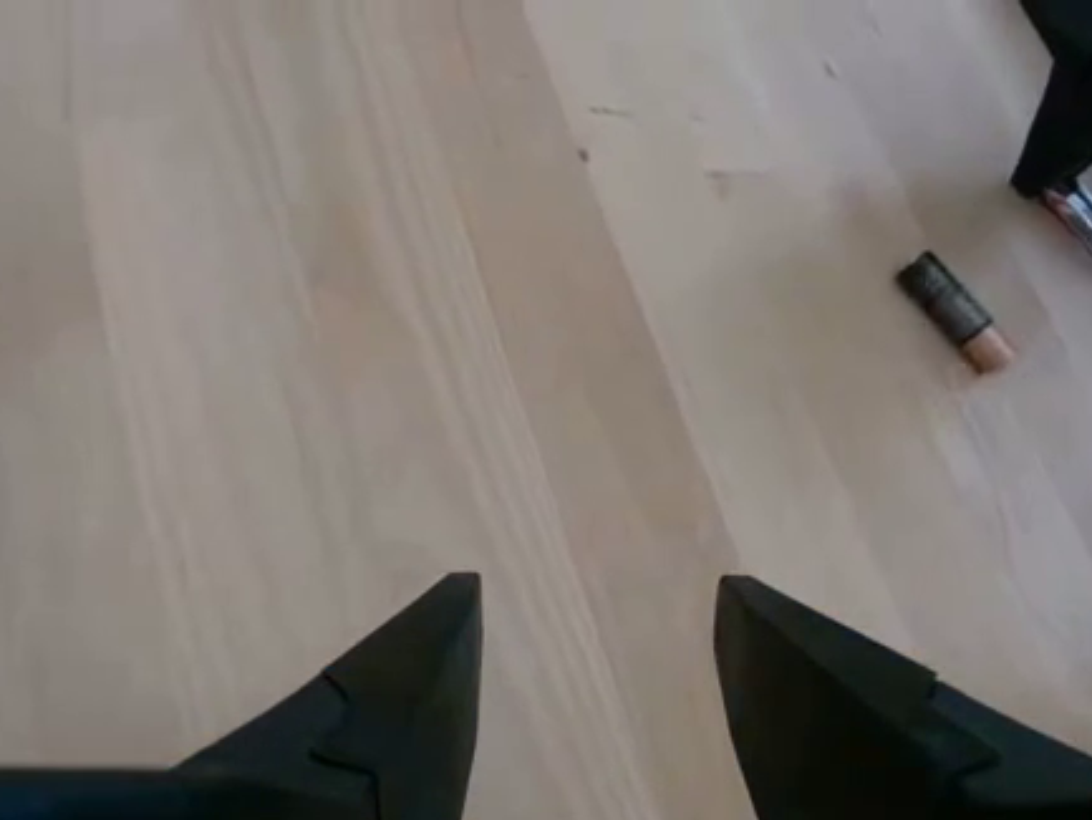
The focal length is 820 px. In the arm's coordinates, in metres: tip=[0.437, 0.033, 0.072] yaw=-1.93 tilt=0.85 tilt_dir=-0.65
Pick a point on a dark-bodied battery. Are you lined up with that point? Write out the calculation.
Dark-bodied battery: pixel (929, 281)
Spot straight below the gripper: (461, 691)
Gap right in the image ~ 0.161 m
Gap up in the image ~ 0.148 m
Image right, in the arm's axes = (cos(yaw), sin(yaw)) = (cos(-1.93), sin(-1.93)) = (-0.352, -0.936)
Image up, in the arm's axes = (-sin(yaw), cos(yaw)) = (0.936, -0.352)
Move = gap right * image right + gap up * image up = 0.161 * (-0.352, -0.936) + 0.148 * (0.936, -0.352) = (0.082, -0.203) m
New position = tip + move = (0.437, 0.033) + (0.082, -0.203) = (0.519, -0.170) m
Distance to move = sqrt(0.082**2 + (-0.203)**2) = 0.219 m
Lined up (within 0.02 m)? 0.219 >= 0.02, so no
